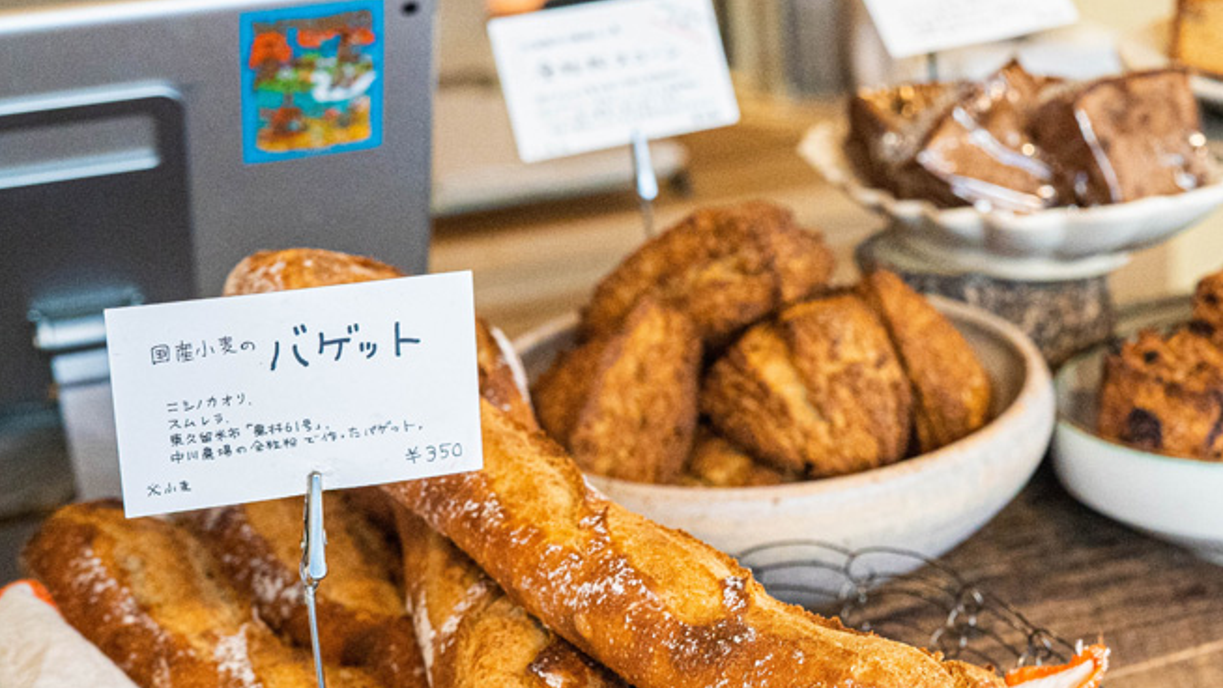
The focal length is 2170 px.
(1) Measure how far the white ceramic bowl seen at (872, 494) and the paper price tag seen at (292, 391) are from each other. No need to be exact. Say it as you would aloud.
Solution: twenty-six centimetres
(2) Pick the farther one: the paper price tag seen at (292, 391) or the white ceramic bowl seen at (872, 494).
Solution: the white ceramic bowl
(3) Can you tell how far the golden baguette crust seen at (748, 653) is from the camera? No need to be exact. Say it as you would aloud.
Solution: sixty-eight centimetres
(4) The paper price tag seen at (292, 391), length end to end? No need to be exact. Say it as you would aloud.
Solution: eleven centimetres
